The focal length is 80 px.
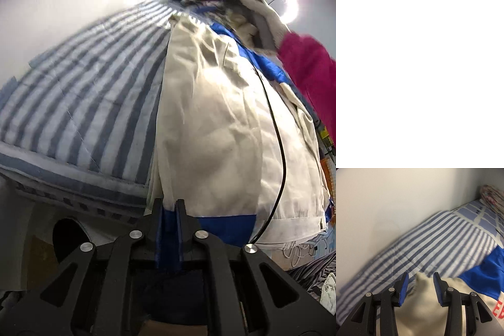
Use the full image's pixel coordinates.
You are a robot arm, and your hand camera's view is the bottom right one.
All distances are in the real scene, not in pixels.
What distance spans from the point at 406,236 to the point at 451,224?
187 millimetres

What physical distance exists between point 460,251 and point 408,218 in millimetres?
232

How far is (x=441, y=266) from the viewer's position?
19.8cm

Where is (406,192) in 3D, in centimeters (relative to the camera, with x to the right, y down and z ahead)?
(-4.6, -20.7, 22.2)

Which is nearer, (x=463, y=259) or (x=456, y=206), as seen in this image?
(x=463, y=259)

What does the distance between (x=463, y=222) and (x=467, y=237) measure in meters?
0.100

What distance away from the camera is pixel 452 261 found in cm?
20.3

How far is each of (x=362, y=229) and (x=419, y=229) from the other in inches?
7.64

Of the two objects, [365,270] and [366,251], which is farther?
[366,251]

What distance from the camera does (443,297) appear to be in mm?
63

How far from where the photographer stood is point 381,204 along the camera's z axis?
19.7 centimetres

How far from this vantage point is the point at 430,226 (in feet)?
0.962

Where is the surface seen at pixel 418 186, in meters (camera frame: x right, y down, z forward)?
(-0.004, -0.248, 0.229)

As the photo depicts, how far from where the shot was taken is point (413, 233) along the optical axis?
26.8cm

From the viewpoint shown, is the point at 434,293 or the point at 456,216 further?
the point at 456,216

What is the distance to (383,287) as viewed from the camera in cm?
17.1

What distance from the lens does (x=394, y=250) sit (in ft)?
0.769
